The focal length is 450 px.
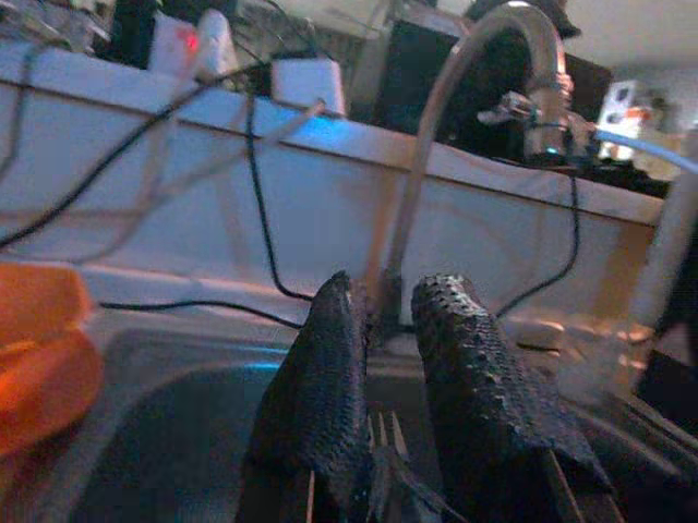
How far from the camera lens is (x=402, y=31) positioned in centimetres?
51.4

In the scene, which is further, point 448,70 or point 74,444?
point 448,70

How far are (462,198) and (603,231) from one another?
20.8 cm

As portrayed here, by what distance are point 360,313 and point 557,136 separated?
9.29 inches

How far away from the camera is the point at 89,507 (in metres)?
0.237

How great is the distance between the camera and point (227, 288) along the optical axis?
467 millimetres

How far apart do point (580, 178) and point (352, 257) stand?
11.86 inches

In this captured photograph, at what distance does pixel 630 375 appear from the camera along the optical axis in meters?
0.506

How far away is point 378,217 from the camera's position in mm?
498

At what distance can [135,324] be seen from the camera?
415mm

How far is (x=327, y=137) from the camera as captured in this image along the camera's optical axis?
44.6cm

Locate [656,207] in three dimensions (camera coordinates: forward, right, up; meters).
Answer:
(0.554, 0.399, 0.082)

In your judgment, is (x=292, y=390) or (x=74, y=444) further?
(x=74, y=444)

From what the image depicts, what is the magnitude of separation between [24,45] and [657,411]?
0.710 meters

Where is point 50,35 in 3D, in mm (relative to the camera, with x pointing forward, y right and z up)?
(359, -248, 197)

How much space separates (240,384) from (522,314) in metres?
0.390

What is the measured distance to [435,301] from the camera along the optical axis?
0.088 meters

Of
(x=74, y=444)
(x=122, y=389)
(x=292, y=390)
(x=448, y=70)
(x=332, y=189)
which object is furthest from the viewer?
(x=332, y=189)

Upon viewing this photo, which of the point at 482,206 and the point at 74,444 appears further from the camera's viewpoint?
the point at 482,206

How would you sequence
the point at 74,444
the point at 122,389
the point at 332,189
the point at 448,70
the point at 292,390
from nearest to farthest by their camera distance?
the point at 292,390, the point at 74,444, the point at 122,389, the point at 448,70, the point at 332,189

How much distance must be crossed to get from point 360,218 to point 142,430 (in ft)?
0.974

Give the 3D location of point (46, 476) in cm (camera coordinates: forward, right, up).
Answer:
(24.1, -16.6, -11.3)

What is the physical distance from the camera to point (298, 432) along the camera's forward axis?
6.0 centimetres
